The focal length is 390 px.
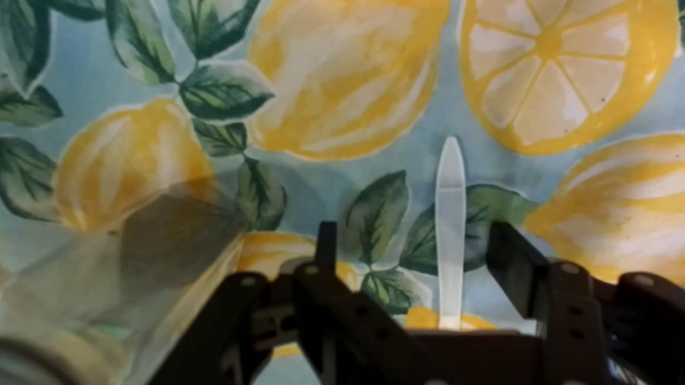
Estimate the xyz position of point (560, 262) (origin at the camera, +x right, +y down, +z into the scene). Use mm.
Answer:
(69, 22, 126)

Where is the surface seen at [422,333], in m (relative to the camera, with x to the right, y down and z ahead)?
(0.019, 0.034, 0.094)

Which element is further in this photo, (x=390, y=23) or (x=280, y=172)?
(x=280, y=172)

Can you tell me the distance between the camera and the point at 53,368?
82 mm

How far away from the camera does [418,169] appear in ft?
0.515

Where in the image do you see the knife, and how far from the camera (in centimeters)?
(451, 236), 16.4 centimeters

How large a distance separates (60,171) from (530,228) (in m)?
0.202

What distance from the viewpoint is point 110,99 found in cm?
16.1

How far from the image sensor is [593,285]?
0.115 meters

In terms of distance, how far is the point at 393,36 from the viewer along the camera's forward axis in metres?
0.143

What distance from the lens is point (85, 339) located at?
0.091 m

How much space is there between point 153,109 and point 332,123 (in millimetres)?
74

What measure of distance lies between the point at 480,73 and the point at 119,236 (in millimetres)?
140

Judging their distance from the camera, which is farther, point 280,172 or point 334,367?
point 280,172

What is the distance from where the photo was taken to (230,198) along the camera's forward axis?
0.169 meters

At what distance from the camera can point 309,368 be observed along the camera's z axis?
0.192 m

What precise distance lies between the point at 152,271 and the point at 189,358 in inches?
1.84

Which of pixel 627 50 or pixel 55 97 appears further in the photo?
pixel 55 97
